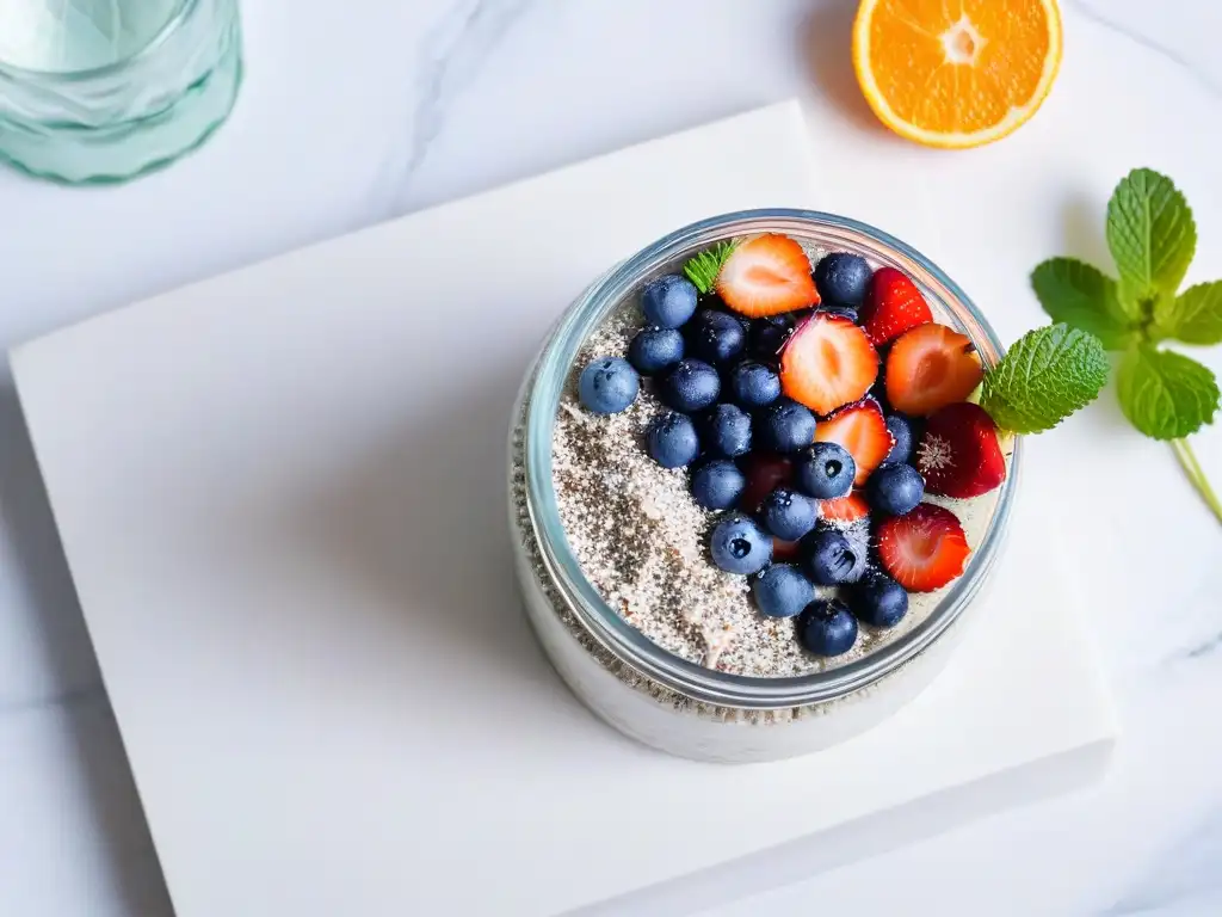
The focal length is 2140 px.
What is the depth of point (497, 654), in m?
0.614
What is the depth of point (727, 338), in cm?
51.8
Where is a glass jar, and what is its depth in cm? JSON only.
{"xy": [661, 674], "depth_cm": 50.6}
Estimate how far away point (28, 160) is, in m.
0.655
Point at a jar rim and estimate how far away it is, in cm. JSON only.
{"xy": [555, 530], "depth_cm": 50.5}
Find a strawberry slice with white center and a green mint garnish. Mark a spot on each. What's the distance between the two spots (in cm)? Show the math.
Strawberry slice with white center: at (766, 277), depth ~ 52.5 cm
Green mint garnish: at (1045, 379), depth ~ 52.0 cm
Gap in the image plane ~ 7.2 cm
Depth gap = 52.5 - 52.0 = 0.5 cm
Distance = sqrt(gap in the image plane**2 + depth gap**2) = sqrt(7.2**2 + 0.5**2) = 7.2 cm
